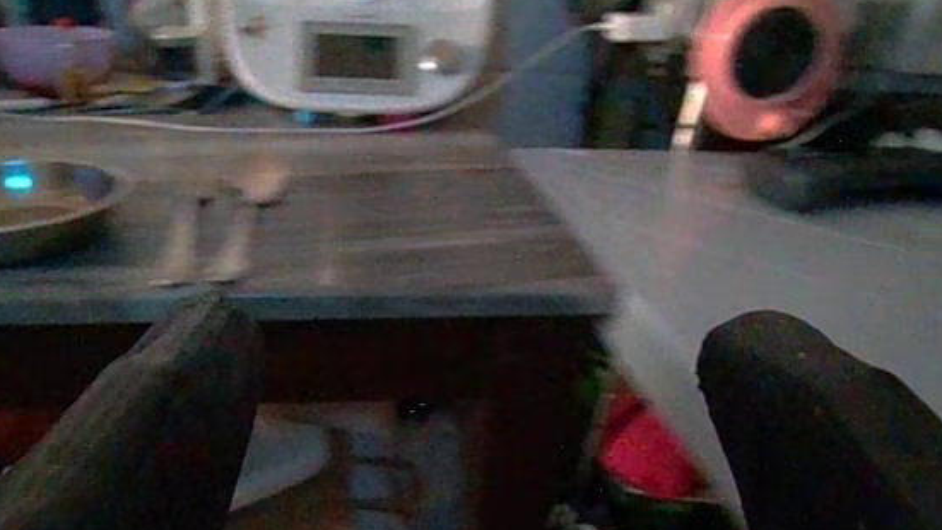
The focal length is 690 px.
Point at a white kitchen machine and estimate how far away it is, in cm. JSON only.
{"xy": [363, 16], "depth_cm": 76.4}
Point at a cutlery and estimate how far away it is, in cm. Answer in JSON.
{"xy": [236, 247], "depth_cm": 44.7}
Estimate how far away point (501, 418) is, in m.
0.45
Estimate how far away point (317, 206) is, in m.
0.53
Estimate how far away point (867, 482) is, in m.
0.07
